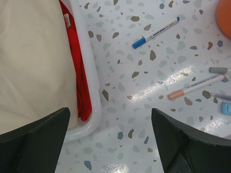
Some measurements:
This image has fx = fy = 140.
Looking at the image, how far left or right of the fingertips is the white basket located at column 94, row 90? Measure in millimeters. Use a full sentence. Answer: The lateral offset of the white basket located at column 94, row 90 from the gripper fingertips is 25 mm left.
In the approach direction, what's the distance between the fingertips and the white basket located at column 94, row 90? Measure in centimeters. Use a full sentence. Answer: Looking down the gripper's axis, the fingertips are behind the white basket located at column 94, row 90 by 5.4 cm.
